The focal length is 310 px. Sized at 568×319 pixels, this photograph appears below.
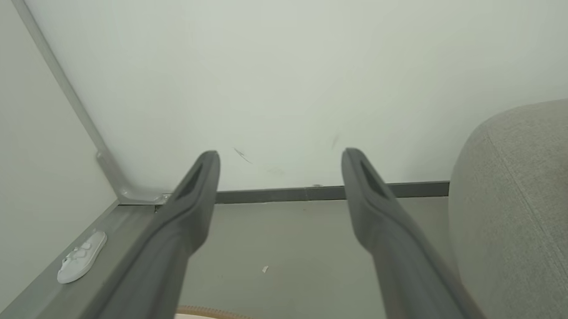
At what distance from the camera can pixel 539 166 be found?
328mm

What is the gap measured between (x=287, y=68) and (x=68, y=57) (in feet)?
2.003

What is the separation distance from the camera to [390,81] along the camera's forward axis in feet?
2.142

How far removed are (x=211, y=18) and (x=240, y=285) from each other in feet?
1.966

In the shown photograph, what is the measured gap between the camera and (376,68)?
0.644 m

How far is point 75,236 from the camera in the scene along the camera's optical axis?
2.792 ft

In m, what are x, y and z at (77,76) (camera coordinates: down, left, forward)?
(-0.233, 0.577, 0.821)

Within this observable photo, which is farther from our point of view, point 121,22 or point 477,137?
point 121,22

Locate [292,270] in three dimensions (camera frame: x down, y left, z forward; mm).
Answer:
(252, -19, 714)

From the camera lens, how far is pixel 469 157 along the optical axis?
1.482 ft

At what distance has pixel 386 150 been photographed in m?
0.753

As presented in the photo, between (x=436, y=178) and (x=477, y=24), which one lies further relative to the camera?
(x=436, y=178)

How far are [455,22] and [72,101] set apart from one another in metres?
0.967

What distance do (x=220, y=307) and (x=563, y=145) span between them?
2.097 feet

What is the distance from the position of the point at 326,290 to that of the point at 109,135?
2.495ft

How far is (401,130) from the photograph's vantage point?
28.11 inches

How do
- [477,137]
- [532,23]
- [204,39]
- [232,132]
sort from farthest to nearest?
1. [232,132]
2. [204,39]
3. [532,23]
4. [477,137]

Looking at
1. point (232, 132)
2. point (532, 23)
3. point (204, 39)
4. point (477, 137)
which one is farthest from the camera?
point (232, 132)

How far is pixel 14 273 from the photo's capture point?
697mm

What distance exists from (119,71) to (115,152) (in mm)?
294

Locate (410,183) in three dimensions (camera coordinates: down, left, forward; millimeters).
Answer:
(60, -315, 795)

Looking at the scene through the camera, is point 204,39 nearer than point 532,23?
No

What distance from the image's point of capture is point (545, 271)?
10.38 inches
